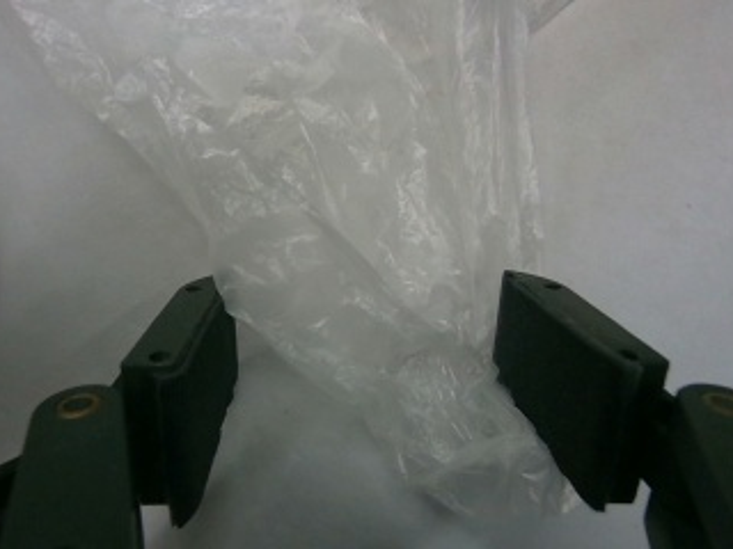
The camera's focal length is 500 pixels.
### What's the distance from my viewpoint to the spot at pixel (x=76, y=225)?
Close to 111mm.

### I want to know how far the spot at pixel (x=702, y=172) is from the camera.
Maybe 129mm.

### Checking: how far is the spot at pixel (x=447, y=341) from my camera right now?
Maybe 95mm.

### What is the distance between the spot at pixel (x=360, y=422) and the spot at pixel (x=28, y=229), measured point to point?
Around 88mm, point to point.

